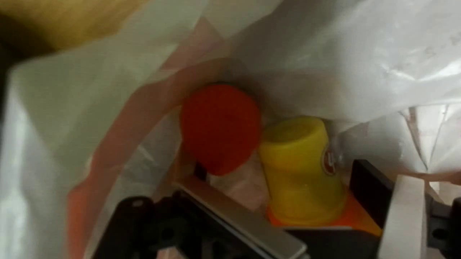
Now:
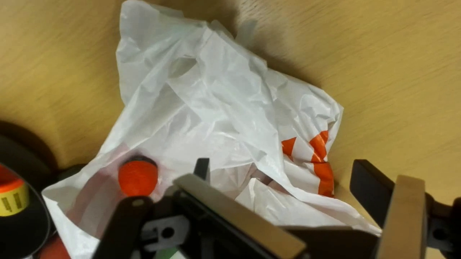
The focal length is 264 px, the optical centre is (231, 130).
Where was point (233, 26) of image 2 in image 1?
out of view
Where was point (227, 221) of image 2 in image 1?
on the gripper
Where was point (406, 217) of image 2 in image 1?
on the gripper
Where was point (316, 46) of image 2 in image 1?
out of view
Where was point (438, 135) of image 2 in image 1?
out of view
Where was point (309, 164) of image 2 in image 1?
out of view
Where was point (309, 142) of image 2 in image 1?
out of view
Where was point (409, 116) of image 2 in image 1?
out of view
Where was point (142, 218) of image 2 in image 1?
on the gripper
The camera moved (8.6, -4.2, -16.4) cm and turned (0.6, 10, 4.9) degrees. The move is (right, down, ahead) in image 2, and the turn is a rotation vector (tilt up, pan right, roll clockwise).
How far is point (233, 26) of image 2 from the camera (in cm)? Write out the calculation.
In image 1: out of view, so can't triangulate
Estimated depth ≈ 25.4 cm
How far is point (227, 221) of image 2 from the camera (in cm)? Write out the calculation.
In image 1: it moves with the camera, so can't triangulate
Estimated depth ≈ 8.6 cm
